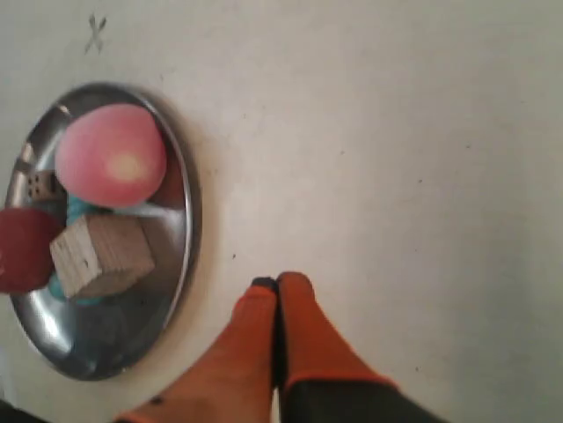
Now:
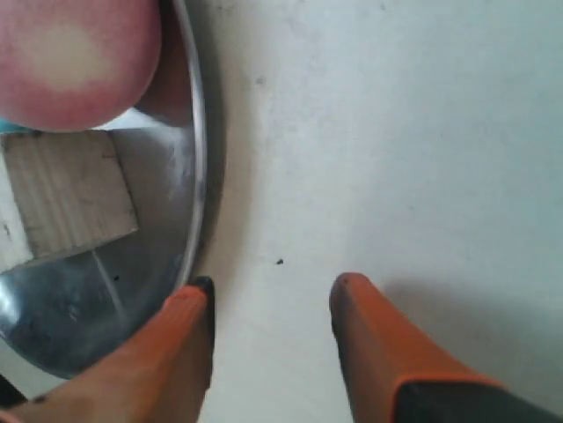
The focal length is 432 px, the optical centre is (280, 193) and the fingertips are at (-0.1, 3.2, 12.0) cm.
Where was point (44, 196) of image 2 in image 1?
[106, 244]
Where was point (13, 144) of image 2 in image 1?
[91, 219]
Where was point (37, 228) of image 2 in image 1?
[103, 259]
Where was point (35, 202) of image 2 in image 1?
[102, 246]
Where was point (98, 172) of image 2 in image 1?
[133, 234]
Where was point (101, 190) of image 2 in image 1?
[134, 243]
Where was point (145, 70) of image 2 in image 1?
[159, 174]
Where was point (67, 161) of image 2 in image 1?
[116, 228]
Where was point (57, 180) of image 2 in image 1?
[112, 237]
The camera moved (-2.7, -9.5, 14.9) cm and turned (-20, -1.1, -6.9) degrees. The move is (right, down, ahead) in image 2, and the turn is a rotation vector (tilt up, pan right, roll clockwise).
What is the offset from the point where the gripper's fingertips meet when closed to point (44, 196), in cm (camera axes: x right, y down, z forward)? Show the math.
Same point in image 1: (106, 244)
Lens distortion: small
Without the rotation = (106, 244) rotated by (20, 1.1, 6.9) degrees = (115, 70)
Parallax in y = 70 - 196 = -126 px
Pixels from centre = 70 - 193 = -123 px
Depth = (focal length · move down - pixels from centre · move ahead) / parallax = (432 · (-9.5) - (-123) · 14.9) / (-126) = (-4104 - (-1832.7)) / (-126) = -2271.3 / (-126) = 18.0 cm
Right of the camera = (x - centre x) · depth / focal length = (44 - 280) · 18.0 / 432 = -9.8 cm
Down from the camera = (y - centre y) · depth / focal length = (196 - 193) · 18.0 / 432 = 0.1 cm
Offset = (right, down, depth) - fingertips = (-9.8, 0.1, 18.0) - (-0.1, 3.2, 12.0) = (-9.7, -3.1, 6.0) cm
Between the fingers? no
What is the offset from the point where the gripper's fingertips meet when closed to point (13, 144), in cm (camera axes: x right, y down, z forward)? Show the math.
Same point in image 1: (91, 219)
Lens distortion: small
Without the rotation = (91, 219) rotated by (20, 1.1, 6.9) degrees = (99, 41)
Parallax in y = 41 - 144 = -103 px
Pixels from centre = 41 - 193 = -152 px
Depth = (focal length · move down - pixels from centre · move ahead) / parallax = (432 · (-9.5) - (-152) · 14.9) / (-103) = (-4104 - (-2264.8)) / (-103) = -1839.2 / (-103) = 17.9 cm
Right of the camera ≈ -10.9 cm
Down from the camera ≈ -2.0 cm
Offset = (right, down, depth) - fingertips = (-10.9, -2.0, 17.9) - (-0.1, 3.2, 12.0) = (-10.8, -5.2, 5.9) cm
Between the fingers? no
